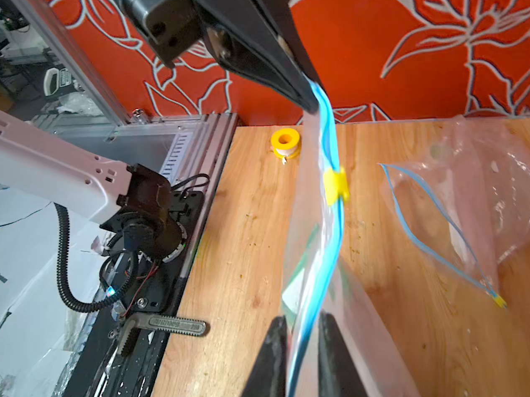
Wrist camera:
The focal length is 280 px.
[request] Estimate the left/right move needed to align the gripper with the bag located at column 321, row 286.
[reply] 0.5 centimeters to the right
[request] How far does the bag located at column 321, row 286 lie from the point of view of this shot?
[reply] 8.2 centimeters
